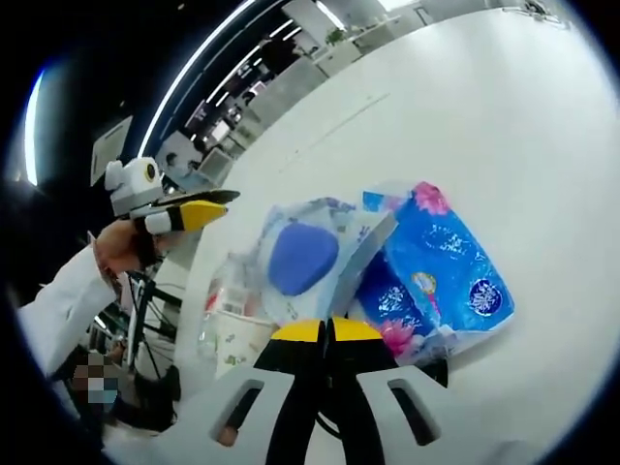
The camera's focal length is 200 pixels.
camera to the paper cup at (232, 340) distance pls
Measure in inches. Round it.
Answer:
Roughly 6 in.
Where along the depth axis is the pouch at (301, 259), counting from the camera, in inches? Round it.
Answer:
Close to 7 in.
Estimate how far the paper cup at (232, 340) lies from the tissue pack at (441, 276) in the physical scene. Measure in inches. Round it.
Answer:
Around 7 in, point to point.
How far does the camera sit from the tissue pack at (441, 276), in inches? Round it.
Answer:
Looks like 4 in.
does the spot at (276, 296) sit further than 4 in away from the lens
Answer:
yes
